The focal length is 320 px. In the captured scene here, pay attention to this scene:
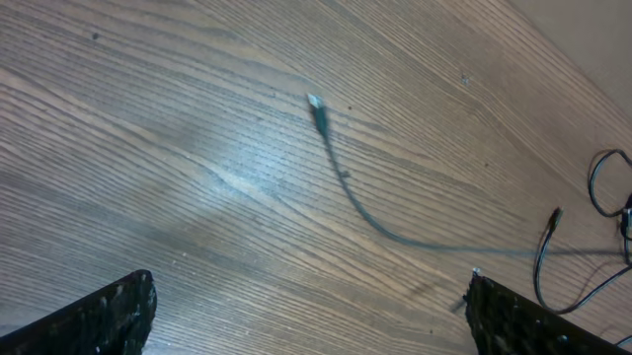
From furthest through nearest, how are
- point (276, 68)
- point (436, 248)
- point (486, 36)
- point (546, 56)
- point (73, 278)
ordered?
point (546, 56) > point (486, 36) > point (436, 248) > point (276, 68) > point (73, 278)

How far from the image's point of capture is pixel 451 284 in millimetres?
403

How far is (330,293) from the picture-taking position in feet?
1.119

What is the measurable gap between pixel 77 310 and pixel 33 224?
24.6 centimetres

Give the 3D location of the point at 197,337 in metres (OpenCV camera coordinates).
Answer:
(-0.110, 0.146, 0.292)

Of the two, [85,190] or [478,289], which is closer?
[478,289]

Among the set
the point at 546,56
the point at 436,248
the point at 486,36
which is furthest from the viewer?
the point at 546,56

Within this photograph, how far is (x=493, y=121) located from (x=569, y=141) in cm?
16.5

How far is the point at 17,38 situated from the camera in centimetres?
24.4

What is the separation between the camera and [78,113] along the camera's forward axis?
0.258m

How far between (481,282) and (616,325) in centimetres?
67.3

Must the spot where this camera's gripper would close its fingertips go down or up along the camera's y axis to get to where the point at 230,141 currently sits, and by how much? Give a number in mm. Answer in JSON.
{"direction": "up", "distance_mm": 68}

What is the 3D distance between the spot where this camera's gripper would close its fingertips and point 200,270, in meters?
0.230

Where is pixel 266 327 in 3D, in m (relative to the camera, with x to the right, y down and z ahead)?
(-0.050, 0.148, 0.315)

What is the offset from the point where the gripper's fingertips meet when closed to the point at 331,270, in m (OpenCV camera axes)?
(0.016, 0.065, 0.246)

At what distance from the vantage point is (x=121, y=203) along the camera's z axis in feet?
0.884

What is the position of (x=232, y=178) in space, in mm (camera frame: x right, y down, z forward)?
(-80, 1, 304)

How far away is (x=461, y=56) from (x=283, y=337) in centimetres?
39.5

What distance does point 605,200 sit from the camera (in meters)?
0.526

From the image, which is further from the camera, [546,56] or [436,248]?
[546,56]

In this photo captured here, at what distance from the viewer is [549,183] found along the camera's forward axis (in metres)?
0.474

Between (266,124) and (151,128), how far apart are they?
0.102m

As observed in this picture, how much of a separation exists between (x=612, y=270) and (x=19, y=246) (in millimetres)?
785

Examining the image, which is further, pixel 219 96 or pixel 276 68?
pixel 276 68

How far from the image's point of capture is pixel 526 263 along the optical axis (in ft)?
1.491

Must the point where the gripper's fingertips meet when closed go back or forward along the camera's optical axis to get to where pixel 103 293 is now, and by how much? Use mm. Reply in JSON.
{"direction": "back", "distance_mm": 19}

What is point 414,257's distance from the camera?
38.2 cm
